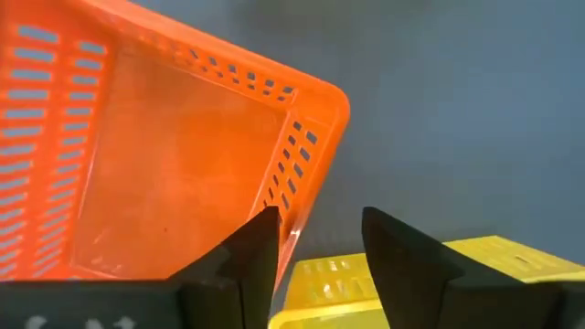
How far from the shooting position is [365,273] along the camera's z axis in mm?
147

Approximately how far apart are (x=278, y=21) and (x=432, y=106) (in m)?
0.090

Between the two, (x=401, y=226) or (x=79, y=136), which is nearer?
(x=401, y=226)

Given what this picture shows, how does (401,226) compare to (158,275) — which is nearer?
(401,226)

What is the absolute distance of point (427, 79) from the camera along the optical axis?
152mm

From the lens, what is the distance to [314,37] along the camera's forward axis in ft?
0.463

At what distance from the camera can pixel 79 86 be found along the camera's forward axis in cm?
11.5

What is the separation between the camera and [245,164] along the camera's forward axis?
0.496 feet

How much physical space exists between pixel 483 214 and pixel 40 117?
0.726 ft

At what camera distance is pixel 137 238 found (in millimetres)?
156

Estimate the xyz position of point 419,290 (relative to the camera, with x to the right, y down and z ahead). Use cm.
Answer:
(2.8, 2.8, 6.7)

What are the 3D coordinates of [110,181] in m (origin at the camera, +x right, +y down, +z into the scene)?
(-0.090, 0.007, 0.144)

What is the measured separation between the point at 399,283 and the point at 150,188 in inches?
4.96

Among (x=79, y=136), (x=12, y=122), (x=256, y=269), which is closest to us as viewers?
(x=256, y=269)

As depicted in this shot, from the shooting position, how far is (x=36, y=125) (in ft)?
0.342

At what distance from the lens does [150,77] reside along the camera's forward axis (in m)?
0.131

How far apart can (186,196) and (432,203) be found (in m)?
0.138
